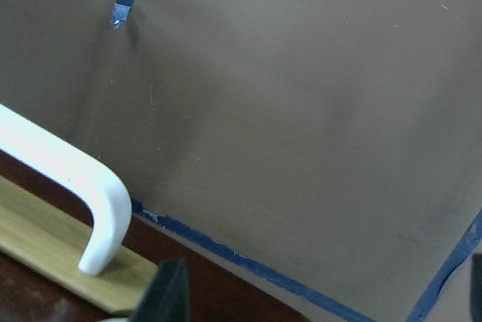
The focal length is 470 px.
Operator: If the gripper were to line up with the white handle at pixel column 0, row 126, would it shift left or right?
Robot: Looks like left.
